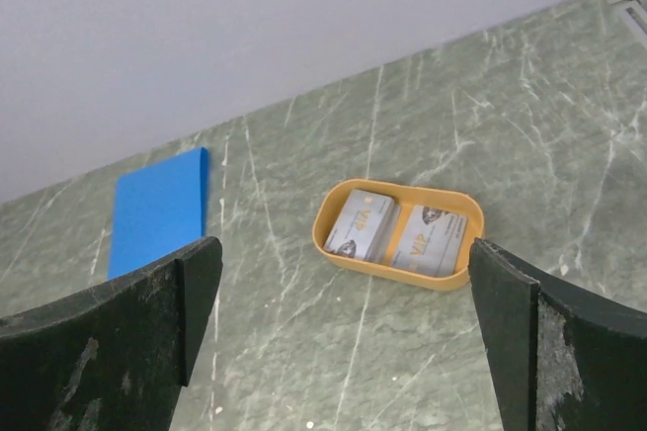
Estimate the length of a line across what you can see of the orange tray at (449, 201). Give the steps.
Actual size ≈ 11.0 cm
Opposite edges: (386, 278), (408, 186)
Apparent size = √((408 − 386)² + (278 − 186)²) = 95 px
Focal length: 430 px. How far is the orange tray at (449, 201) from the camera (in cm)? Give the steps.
Depth = focal length × actual size / apparent size = 430 × 11.0 / 95 = 49.8 cm
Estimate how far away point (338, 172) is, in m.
0.59
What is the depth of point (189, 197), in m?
0.64
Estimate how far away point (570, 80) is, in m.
0.54
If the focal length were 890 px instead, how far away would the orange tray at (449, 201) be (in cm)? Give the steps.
Depth = focal length × actual size / apparent size = 890 × 11.0 / 95 = 103.1 cm
